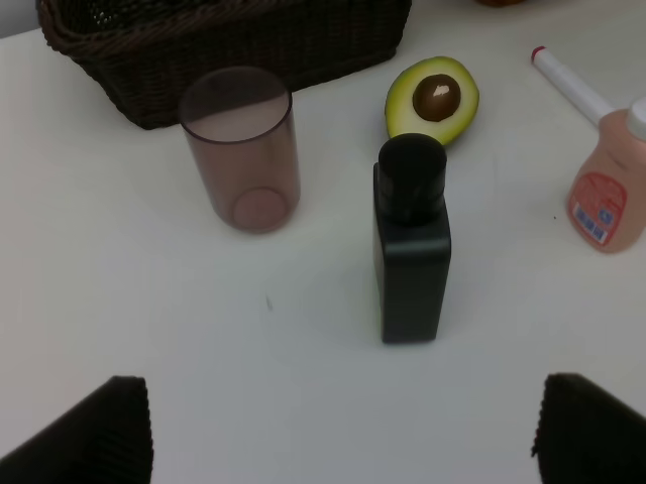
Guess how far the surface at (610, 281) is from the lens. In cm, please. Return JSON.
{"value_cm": 40.7}

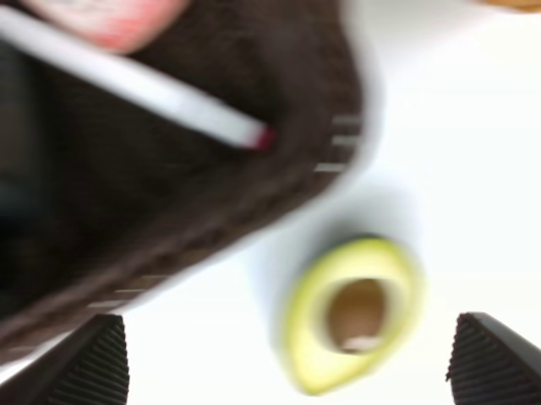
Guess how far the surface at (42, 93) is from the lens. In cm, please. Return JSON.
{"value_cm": 24.4}

